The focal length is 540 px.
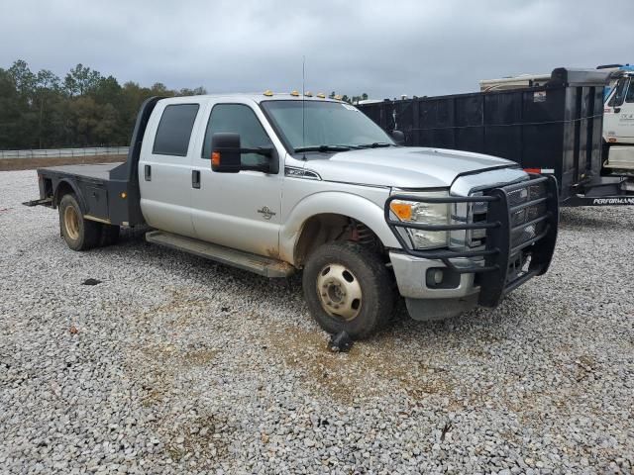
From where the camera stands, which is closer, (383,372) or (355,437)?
(355,437)

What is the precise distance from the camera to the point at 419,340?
4488 millimetres

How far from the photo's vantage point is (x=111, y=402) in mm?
3576

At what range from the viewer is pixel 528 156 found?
30.3ft

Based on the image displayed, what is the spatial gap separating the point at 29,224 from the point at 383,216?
335 inches

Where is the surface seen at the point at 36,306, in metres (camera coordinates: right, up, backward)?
(-2.76, -0.68, -5.30)

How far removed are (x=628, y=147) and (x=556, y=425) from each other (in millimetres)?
9305

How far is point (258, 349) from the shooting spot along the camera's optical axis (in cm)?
436

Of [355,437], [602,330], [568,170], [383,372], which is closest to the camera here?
[355,437]

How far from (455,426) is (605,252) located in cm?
528

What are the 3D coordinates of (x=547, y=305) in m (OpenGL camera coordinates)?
(2.24, -0.66, -5.25)

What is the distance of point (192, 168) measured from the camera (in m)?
5.60

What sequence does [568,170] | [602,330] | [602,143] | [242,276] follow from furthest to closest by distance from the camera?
[602,143], [568,170], [242,276], [602,330]

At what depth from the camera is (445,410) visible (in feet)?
11.4

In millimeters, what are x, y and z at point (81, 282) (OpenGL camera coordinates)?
(-2661, -510, -6105)

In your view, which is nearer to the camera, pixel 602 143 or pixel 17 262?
pixel 17 262

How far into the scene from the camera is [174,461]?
3.01m

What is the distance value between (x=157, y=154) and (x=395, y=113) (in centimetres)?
641

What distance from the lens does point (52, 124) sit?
252 feet

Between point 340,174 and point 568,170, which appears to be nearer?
point 340,174

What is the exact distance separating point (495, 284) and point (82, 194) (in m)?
5.58

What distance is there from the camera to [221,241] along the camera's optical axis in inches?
217

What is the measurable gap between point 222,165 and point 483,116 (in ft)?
21.8
